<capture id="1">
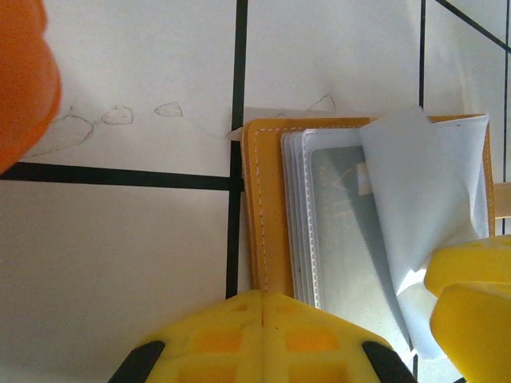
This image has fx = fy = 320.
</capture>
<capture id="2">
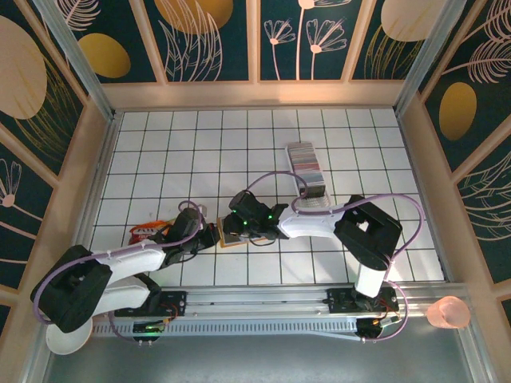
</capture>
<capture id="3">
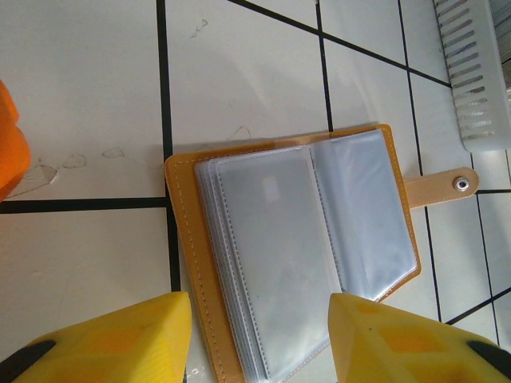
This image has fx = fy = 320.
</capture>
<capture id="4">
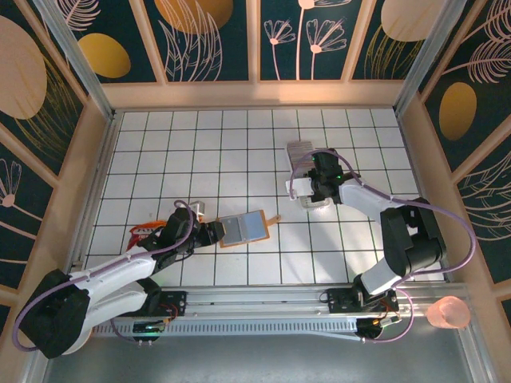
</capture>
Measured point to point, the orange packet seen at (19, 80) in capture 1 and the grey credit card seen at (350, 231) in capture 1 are 10 centimetres apart.
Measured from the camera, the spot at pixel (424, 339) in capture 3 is 7 centimetres away.
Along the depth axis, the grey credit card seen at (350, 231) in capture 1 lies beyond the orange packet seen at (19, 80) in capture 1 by 4 centimetres.
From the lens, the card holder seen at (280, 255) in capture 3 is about 14 centimetres away.
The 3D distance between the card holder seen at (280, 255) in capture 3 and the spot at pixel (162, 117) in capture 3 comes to 8 centimetres.
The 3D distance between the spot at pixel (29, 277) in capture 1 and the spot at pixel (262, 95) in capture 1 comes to 8 centimetres.
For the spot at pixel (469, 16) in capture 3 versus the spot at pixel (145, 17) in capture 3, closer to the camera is the spot at pixel (145, 17) in capture 3.
